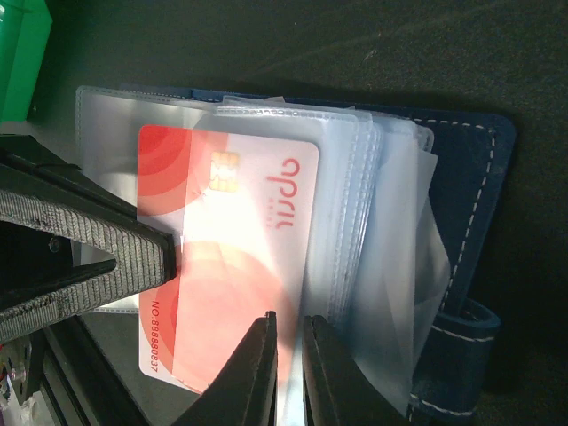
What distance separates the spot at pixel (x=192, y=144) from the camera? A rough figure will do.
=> about 10 cm
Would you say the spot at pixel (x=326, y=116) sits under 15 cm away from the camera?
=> yes
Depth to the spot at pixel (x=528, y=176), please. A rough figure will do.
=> about 7 cm
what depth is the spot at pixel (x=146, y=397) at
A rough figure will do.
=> about 17 cm
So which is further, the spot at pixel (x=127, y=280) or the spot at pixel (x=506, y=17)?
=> the spot at pixel (x=127, y=280)
